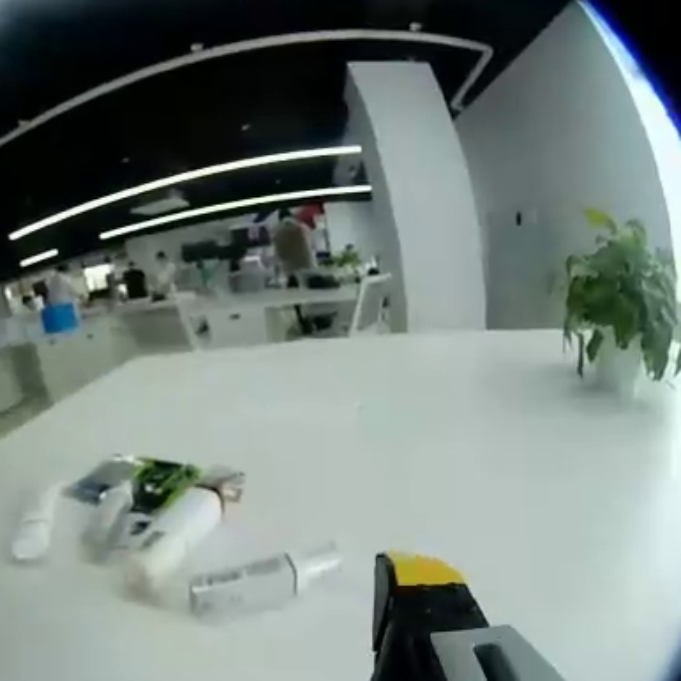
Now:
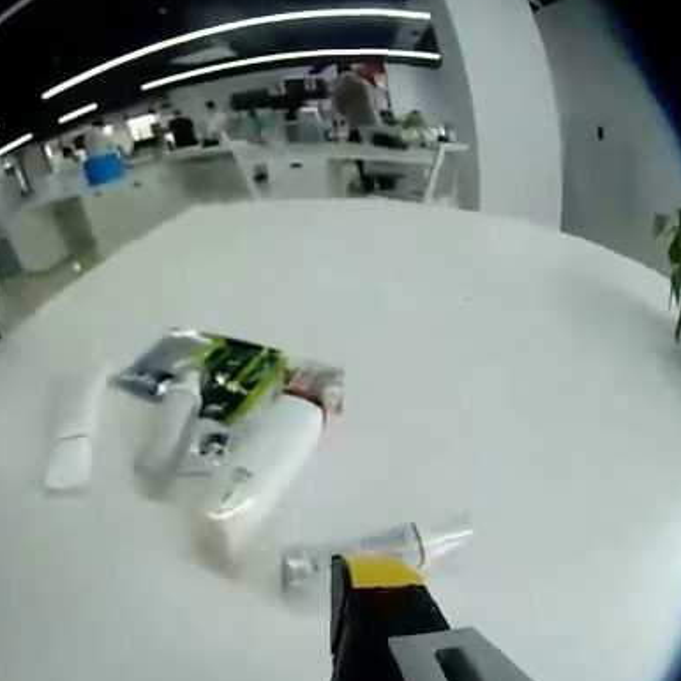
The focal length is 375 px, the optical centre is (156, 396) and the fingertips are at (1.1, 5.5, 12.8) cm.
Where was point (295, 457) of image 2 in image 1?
[198, 524]
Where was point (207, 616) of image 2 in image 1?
[137, 631]
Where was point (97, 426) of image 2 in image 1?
[53, 517]
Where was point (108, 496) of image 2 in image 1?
[61, 564]
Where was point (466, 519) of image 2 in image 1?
[333, 546]
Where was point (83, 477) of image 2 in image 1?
[43, 547]
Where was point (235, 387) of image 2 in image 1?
[159, 491]
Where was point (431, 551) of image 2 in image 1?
[304, 573]
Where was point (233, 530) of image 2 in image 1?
[153, 571]
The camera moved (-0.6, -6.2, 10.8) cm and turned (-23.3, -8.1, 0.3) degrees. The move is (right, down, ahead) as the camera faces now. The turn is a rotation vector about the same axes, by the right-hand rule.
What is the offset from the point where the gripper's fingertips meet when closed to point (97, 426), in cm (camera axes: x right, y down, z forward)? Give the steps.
Match in image 1: (53, 517)
Lens distortion: too large to triangulate
Estimated depth ≈ 36.7 cm
Right of the camera = (x − centre x) × depth ÷ focal length = (97 − 156) × 36.7 ÷ 375 = -5.8 cm
Down from the camera = (y − centre y) × depth ÷ focal length = (426 − 396) × 36.7 ÷ 375 = 2.9 cm
Offset = (right, down, depth) − fingertips = (-5.8, 2.9, 36.7) − (1.1, 5.5, 12.8) = (-6.9, -2.6, 23.9) cm
Is that point where the fingertips would close? no
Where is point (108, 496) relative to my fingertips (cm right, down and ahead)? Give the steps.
Match in image 1: (61, 564)
Lens distortion: too large to triangulate
Estimated depth ≈ 29.3 cm
Right of the camera ≈ -3.9 cm
Down from the camera ≈ 8.1 cm
Offset = (right, down, depth) − fingertips = (-3.9, 8.1, 29.3) − (1.1, 5.5, 12.8) = (-5.0, 2.6, 16.5) cm
Is that point where the fingertips would close? no
